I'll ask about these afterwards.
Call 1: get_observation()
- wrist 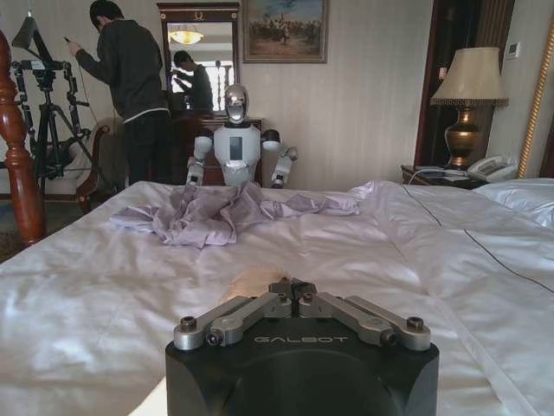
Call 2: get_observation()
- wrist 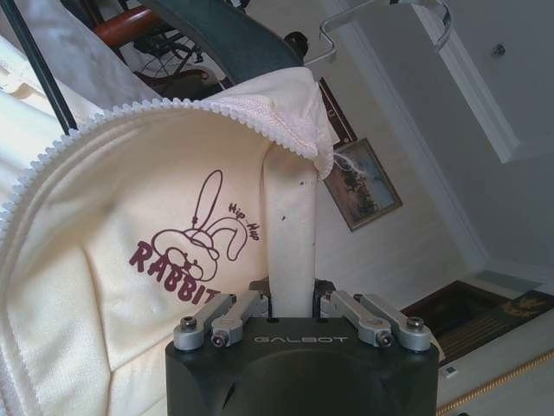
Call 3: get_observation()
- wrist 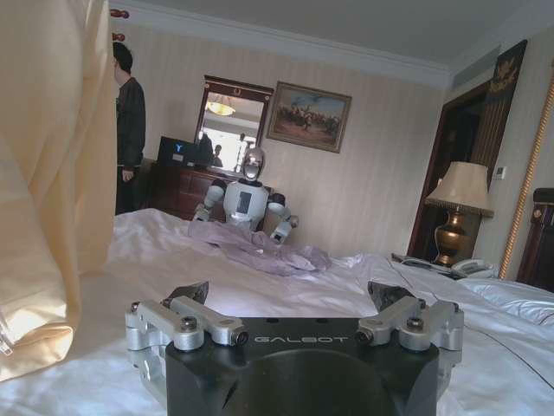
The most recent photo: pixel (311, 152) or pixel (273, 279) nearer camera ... pixel (273, 279)
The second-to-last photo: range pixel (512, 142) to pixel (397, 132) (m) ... 1.2
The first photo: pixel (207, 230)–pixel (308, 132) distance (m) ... 2.7
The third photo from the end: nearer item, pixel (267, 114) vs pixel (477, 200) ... pixel (477, 200)
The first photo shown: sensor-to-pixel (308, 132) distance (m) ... 3.5
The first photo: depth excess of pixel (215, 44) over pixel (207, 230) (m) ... 2.3
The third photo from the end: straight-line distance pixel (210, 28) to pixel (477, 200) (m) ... 2.8
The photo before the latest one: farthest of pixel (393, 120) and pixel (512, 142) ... pixel (393, 120)
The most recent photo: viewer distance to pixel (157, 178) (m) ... 3.2
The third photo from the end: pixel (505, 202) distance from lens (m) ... 1.4
